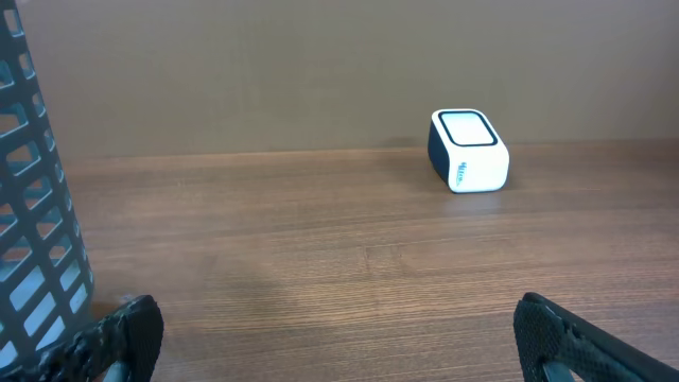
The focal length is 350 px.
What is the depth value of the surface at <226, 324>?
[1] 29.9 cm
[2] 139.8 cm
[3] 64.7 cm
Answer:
1
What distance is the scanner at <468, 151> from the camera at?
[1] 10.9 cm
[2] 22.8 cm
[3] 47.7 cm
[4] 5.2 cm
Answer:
3
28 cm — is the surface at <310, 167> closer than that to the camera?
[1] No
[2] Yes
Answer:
1
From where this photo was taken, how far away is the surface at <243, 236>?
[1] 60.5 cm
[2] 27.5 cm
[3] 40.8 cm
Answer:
3
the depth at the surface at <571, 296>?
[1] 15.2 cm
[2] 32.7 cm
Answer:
2
